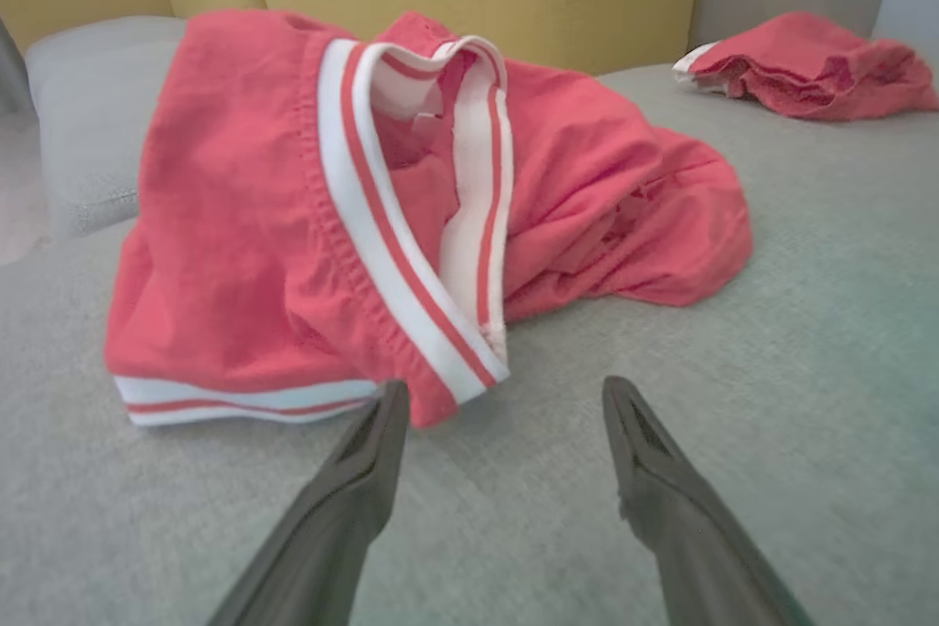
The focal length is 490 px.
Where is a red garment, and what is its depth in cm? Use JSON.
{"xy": [390, 206], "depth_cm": 12.6}
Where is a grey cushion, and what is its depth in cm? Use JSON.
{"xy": [890, 391], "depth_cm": 17.0}
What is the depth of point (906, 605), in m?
0.124
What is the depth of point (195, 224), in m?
0.137
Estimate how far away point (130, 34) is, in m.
1.408
